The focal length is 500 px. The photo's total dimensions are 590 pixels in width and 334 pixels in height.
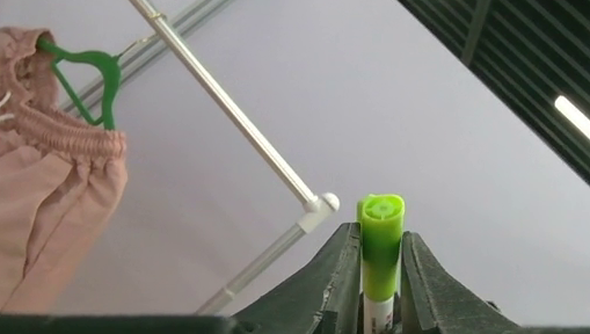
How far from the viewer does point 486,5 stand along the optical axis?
2615 millimetres

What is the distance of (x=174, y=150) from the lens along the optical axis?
0.97 meters

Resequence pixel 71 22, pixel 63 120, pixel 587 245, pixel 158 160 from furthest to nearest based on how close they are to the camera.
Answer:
pixel 158 160 > pixel 71 22 > pixel 587 245 > pixel 63 120

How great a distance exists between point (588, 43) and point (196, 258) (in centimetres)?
209.7

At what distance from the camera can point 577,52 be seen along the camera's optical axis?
2.24m

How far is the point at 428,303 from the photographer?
0.281 feet

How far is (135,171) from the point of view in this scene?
0.97 metres

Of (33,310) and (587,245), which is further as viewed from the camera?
(587,245)

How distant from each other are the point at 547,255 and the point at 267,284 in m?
0.48

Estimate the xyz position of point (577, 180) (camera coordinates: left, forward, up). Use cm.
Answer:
(-49.9, 81.6, -2.3)

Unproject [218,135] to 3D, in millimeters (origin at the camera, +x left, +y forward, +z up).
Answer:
(135, 960, 58)

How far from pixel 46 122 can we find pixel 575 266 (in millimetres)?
791

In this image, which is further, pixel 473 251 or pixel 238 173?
pixel 238 173

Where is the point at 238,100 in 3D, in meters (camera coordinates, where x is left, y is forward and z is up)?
(0.101, 0.966, 0.123)

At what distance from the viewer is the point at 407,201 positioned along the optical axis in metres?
0.86

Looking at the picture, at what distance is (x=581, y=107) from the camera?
8.091 ft

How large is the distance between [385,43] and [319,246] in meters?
0.40

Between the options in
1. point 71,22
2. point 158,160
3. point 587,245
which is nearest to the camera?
point 587,245

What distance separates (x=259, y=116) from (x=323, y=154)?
0.14 metres

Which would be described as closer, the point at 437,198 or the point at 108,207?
the point at 108,207

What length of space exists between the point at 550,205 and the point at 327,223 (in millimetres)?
391

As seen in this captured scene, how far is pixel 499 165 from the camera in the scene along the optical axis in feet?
2.78

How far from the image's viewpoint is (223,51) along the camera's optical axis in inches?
39.32
